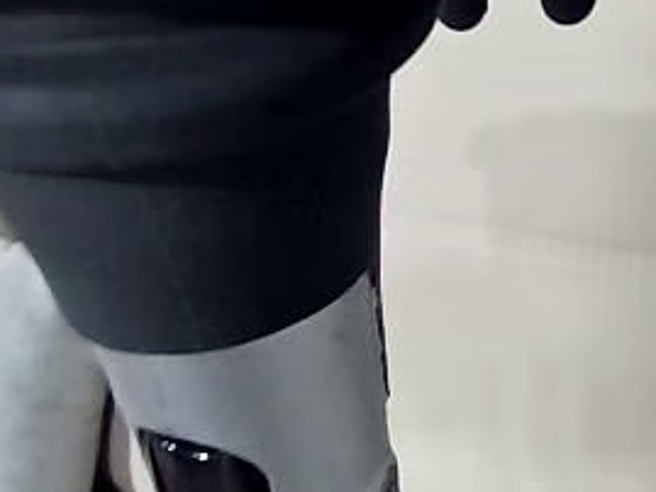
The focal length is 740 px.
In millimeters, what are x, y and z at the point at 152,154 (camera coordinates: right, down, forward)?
(-12, -7, 56)

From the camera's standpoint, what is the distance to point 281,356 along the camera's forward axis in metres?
0.068

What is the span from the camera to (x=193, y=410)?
7.1 centimetres

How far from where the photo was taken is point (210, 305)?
6.5cm

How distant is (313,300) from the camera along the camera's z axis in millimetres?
67

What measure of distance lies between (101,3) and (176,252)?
20mm

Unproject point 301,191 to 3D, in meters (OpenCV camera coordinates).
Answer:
(-0.002, -0.005, 0.061)

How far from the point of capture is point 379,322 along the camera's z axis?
77 mm

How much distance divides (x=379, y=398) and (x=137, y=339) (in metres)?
0.025

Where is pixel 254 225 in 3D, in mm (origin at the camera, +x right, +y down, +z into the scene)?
(-6, -2, 61)

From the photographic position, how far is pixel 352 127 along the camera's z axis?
0.200 ft

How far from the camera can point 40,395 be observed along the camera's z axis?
0.505m

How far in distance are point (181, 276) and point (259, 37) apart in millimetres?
21

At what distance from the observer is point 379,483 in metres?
0.082

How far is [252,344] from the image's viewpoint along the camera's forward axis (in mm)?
67

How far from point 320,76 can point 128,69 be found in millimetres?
13

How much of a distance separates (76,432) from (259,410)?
48.5cm
